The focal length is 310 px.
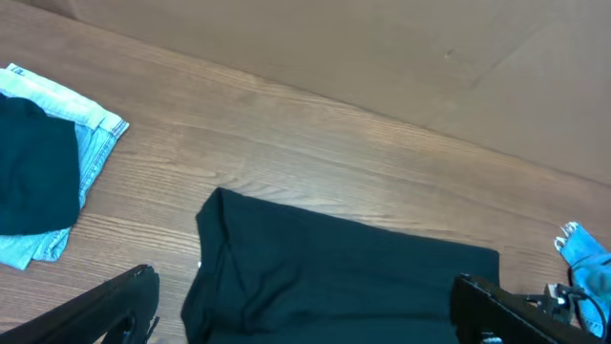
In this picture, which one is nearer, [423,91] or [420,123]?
[423,91]

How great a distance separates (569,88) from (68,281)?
96.6 cm

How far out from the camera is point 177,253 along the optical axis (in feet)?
1.696

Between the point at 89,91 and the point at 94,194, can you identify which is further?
the point at 89,91

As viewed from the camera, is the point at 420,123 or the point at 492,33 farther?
the point at 420,123

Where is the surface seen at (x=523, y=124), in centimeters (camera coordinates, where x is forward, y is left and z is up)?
(73.7, -51.9, 11.5)

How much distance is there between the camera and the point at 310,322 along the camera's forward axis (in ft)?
1.743

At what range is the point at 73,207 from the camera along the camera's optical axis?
46.9 cm

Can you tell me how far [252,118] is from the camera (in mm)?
663

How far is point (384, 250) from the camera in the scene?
62.6 centimetres

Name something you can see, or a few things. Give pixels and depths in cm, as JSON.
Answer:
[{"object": "dark cloth", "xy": [33, 173], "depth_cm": 43.8}]

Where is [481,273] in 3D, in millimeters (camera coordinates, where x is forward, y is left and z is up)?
(670, -379, -220)

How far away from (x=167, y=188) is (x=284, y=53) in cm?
35.3

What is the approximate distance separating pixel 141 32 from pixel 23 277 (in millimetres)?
490

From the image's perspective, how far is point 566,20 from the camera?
1.663 ft

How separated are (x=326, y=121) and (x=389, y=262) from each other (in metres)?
0.333

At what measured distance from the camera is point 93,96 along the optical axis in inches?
22.86

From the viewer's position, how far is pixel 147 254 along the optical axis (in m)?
0.504
